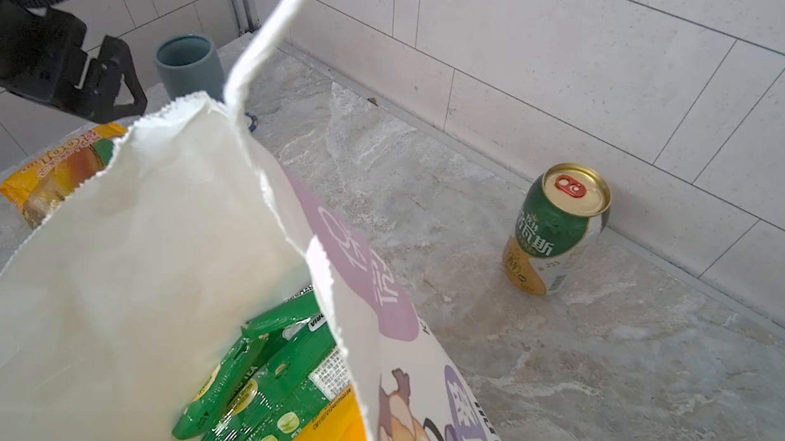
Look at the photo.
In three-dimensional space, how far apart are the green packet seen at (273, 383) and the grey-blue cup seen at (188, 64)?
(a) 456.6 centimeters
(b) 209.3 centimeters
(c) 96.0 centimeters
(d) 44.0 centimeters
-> (d) 44.0 centimeters
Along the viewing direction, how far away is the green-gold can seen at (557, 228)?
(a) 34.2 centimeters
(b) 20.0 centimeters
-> (a) 34.2 centimeters
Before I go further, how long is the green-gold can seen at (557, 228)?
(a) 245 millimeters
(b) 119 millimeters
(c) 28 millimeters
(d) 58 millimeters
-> (b) 119 millimeters
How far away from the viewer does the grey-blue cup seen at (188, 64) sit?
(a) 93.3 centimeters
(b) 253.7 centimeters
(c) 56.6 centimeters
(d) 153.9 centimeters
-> (c) 56.6 centimeters
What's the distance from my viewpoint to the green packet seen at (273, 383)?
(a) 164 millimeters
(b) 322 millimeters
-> (b) 322 millimeters
